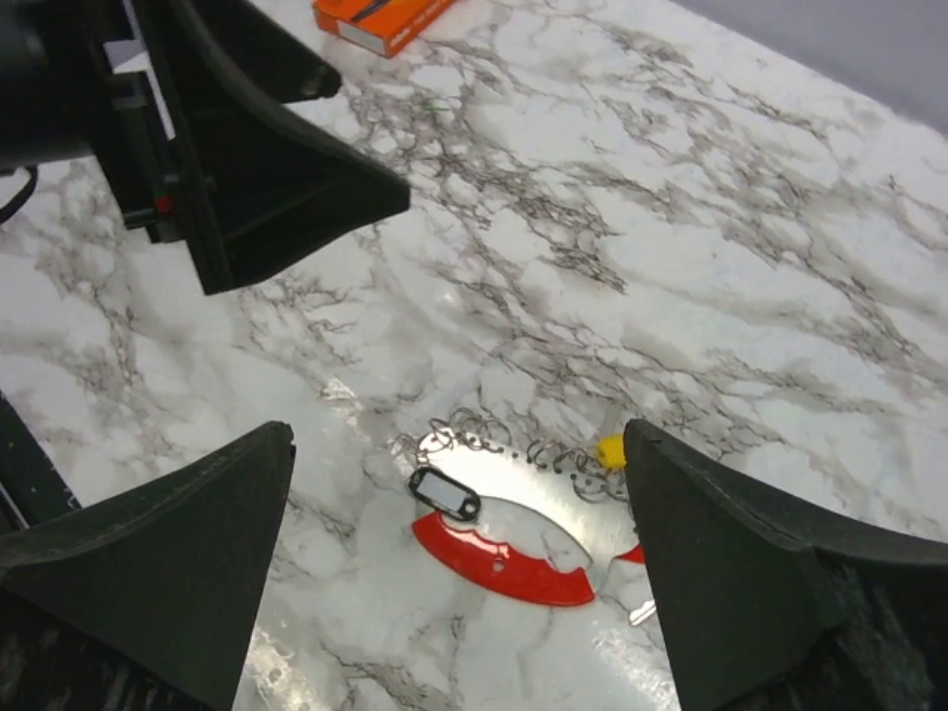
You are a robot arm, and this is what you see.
[request] How far to the side of the end effector does the red curved tag at (489,563) lie?
[reply] Right by 0.5 inches
[request] Forward distance along the approach axis, fingertips to the red curved tag at (489,563)?
[reply] Approx. 2.1 inches
